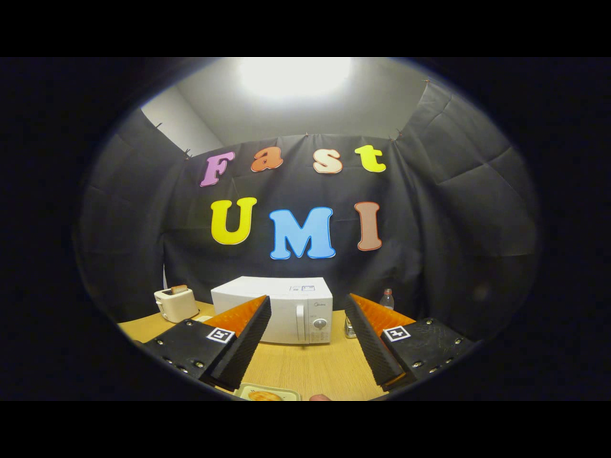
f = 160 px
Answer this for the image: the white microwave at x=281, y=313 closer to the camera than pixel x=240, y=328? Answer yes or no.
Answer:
no
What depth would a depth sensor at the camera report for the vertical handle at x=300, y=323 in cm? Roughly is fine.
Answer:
39 centimetres
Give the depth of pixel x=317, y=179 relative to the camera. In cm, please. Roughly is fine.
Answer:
85 centimetres
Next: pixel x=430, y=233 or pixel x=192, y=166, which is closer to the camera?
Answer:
pixel x=430, y=233
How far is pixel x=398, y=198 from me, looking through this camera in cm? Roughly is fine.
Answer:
78 centimetres
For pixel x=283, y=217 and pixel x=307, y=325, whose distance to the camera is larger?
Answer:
pixel x=283, y=217
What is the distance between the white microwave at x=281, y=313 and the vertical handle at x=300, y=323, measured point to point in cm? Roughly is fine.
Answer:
7 centimetres
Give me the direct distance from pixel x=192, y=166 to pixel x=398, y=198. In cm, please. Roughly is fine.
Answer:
154 centimetres
